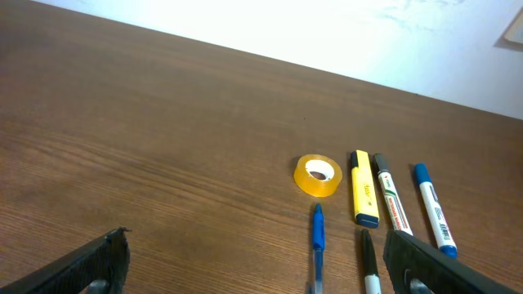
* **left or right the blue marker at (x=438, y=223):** Right.
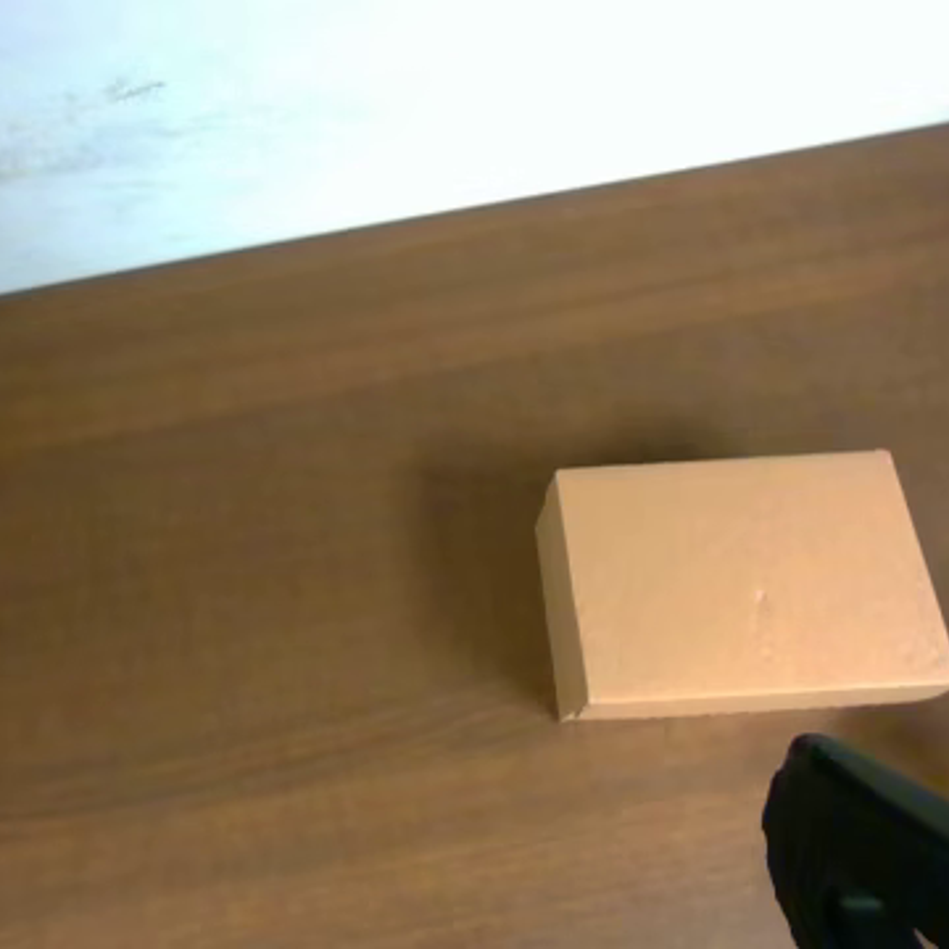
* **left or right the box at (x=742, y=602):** Right.
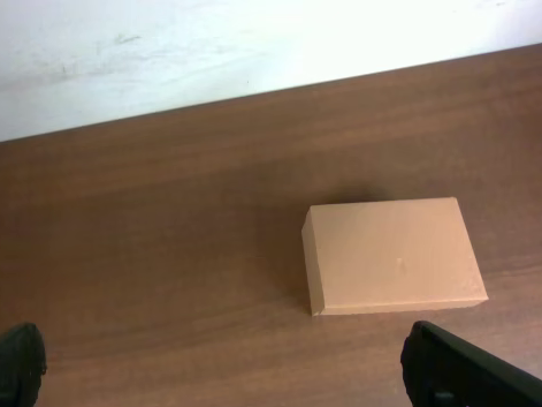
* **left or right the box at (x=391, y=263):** Right.
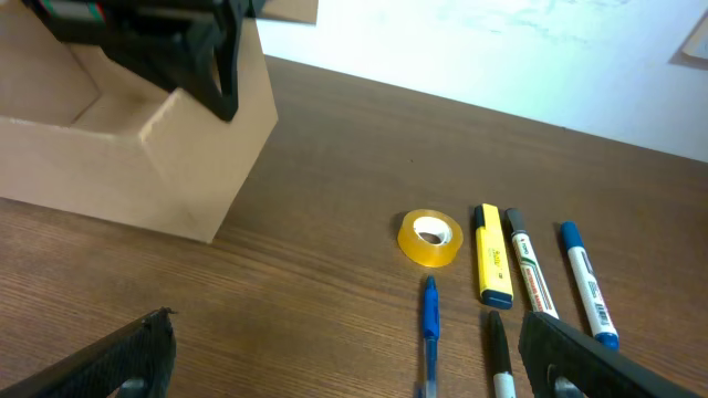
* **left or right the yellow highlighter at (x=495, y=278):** Right.
